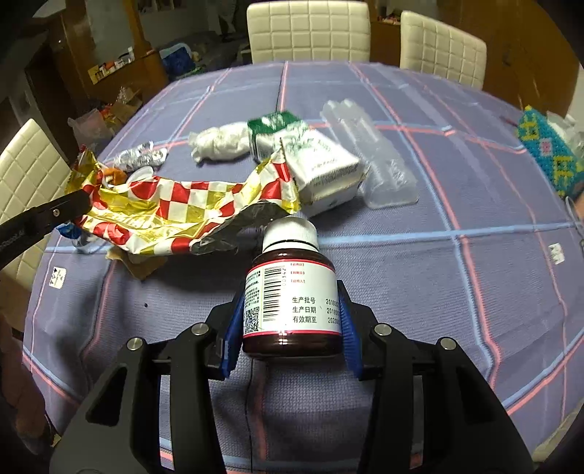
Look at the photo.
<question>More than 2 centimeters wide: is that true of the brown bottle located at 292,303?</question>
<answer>yes</answer>
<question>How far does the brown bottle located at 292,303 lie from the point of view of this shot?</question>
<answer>about 8 centimeters</answer>
